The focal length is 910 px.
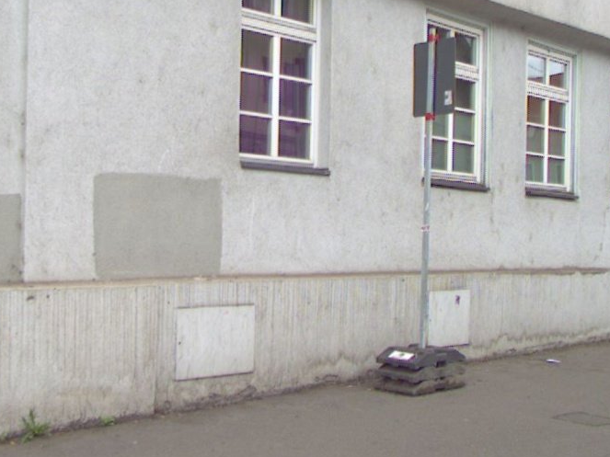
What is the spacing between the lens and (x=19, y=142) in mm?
5847

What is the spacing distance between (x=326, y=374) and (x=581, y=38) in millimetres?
5797

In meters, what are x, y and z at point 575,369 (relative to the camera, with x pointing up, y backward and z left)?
(-1.33, -9.47, -2.61)

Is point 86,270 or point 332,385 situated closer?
point 86,270

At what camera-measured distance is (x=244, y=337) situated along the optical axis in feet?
23.5

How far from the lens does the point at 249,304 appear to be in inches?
284

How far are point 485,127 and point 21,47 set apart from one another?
5.69 metres

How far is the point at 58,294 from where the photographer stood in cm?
587

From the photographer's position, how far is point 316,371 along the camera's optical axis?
7816mm

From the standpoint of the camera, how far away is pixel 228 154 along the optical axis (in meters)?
7.22

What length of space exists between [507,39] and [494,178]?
147 cm

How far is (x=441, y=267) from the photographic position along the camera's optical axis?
940 cm

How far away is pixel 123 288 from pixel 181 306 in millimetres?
578

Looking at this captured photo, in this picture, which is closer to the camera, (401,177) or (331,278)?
(331,278)

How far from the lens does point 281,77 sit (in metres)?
7.91

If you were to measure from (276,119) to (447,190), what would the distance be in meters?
2.41

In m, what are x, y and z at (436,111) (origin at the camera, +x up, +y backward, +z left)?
(0.97, -8.17, -1.10)

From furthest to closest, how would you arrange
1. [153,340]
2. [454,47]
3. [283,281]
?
1. [454,47]
2. [283,281]
3. [153,340]

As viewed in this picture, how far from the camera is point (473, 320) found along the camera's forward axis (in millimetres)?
9670

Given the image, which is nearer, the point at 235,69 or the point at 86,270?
the point at 86,270

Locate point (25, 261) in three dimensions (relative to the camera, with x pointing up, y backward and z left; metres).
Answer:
(-0.21, -5.85, 1.86)

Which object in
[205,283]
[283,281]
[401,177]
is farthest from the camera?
[401,177]

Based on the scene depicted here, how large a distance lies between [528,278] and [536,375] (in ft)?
5.85
